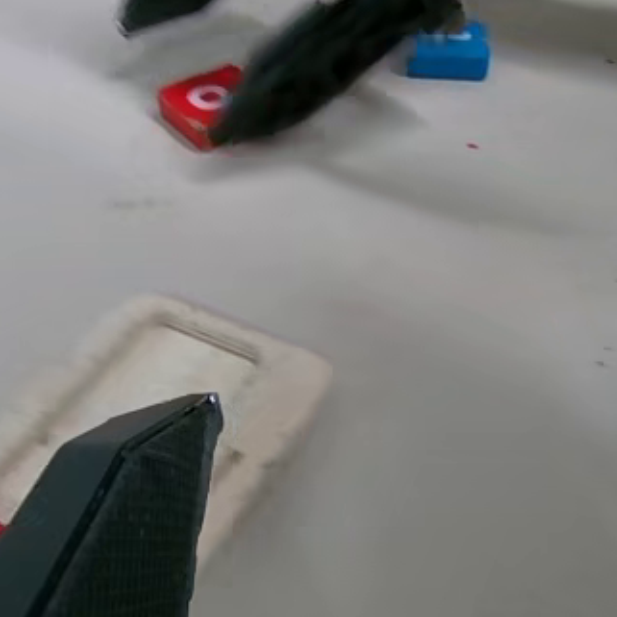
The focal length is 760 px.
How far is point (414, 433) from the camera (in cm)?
17.3
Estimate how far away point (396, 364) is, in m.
0.19
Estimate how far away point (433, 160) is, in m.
0.24
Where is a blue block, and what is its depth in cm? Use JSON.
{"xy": [458, 56], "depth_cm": 27.1}
